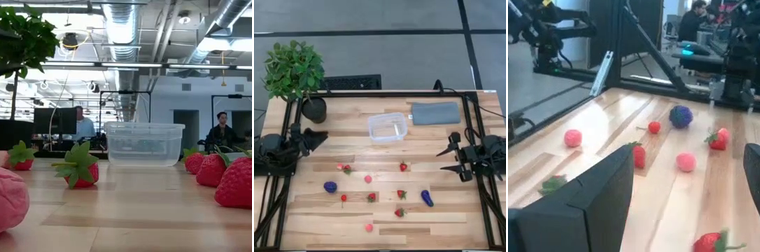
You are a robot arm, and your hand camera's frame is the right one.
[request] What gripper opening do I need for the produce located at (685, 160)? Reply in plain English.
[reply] Roughly 33 mm.
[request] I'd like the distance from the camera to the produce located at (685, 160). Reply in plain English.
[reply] I'd estimate 421 mm.
